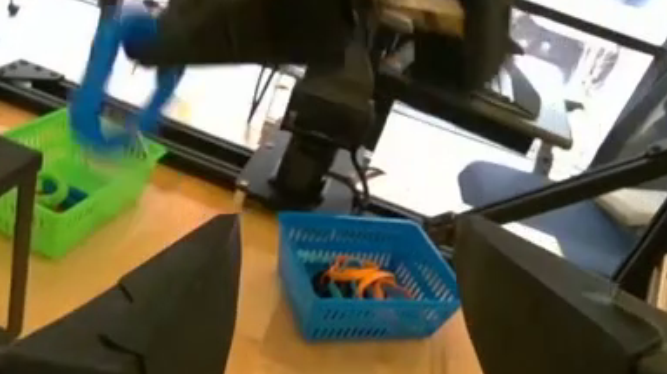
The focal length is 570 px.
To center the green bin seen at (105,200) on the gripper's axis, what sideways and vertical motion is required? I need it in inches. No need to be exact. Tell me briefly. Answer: Move 7 inches to the left and 6 inches down.
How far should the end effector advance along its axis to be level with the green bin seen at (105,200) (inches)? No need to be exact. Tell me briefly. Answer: I'd say 13 inches.
